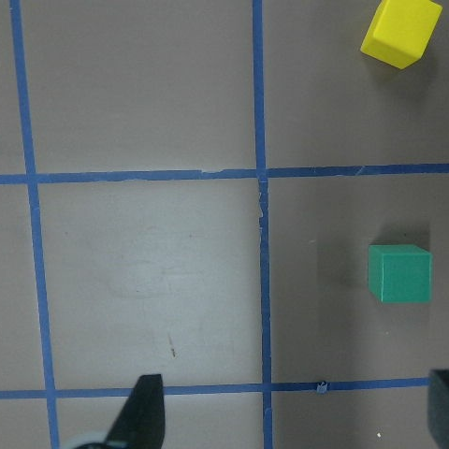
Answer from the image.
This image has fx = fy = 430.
Query: Align with the yellow block: left or right?
Result: right
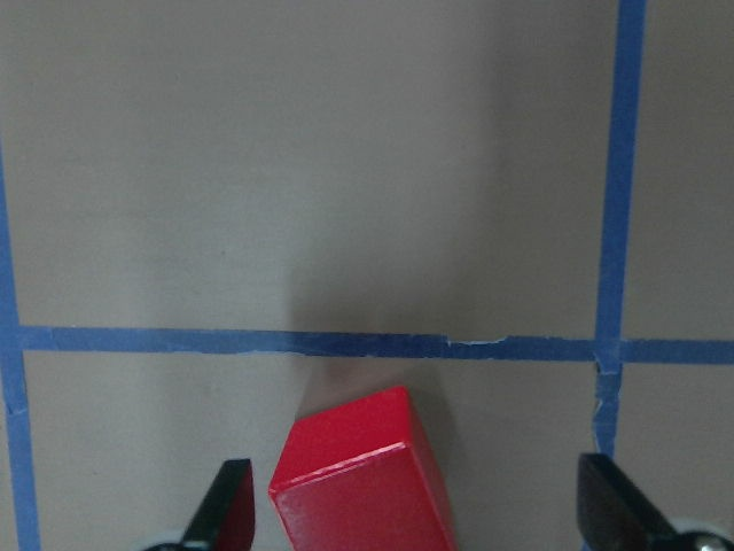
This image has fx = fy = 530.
Query: Align with the red block: left or right?
Result: left
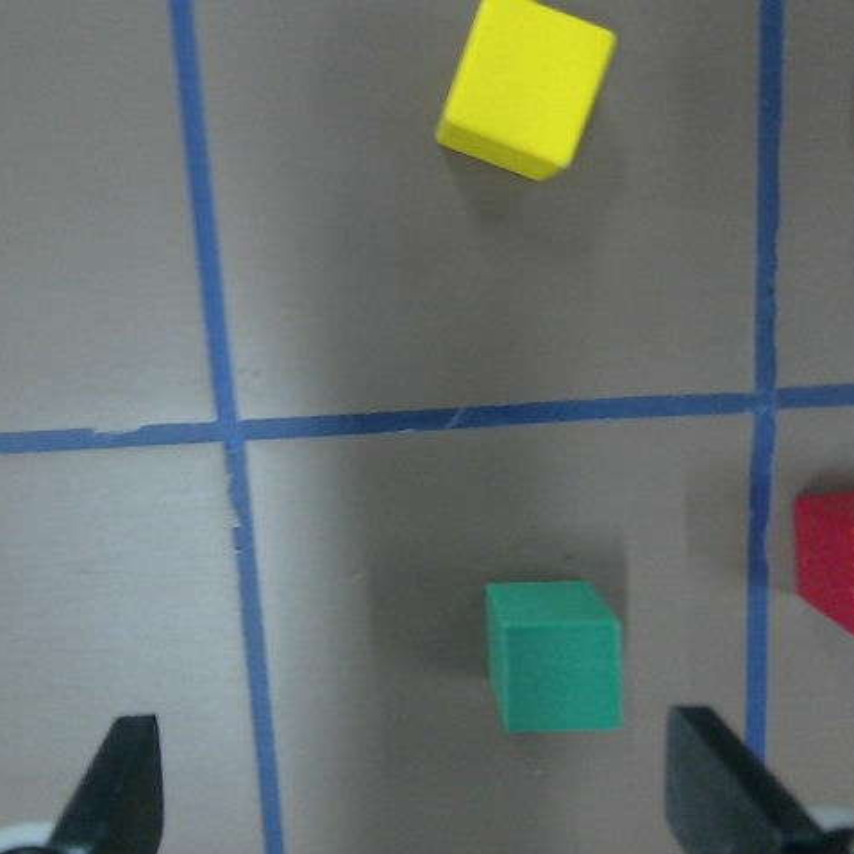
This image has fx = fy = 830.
Query: Align with the red block seen at x=851, y=535: left or right?
Result: right
